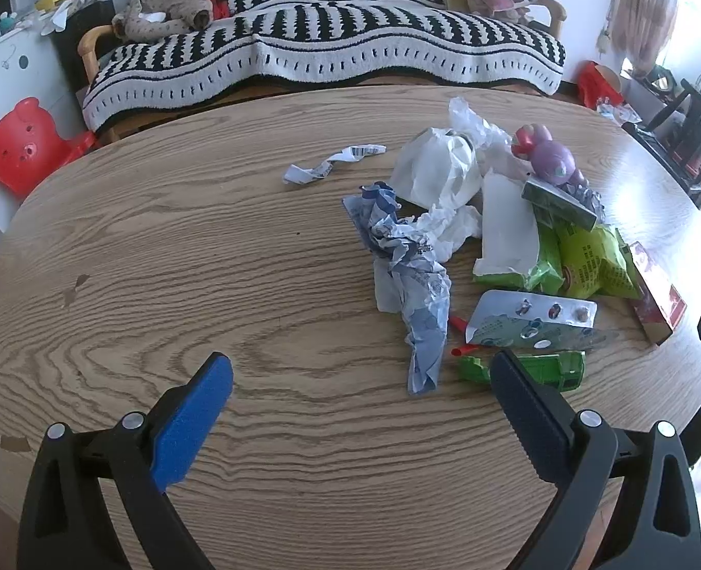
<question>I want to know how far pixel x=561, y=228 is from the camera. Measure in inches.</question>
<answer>~8 in</answer>
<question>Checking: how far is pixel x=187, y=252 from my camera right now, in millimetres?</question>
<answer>~240 mm</answer>
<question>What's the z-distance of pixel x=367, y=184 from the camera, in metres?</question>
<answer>~0.28 m</answer>
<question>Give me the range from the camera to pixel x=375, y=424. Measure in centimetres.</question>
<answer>~17 cm</answer>
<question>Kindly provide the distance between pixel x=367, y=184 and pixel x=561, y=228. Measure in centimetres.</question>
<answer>~17 cm</answer>
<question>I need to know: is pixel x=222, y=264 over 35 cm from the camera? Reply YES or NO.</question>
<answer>NO</answer>
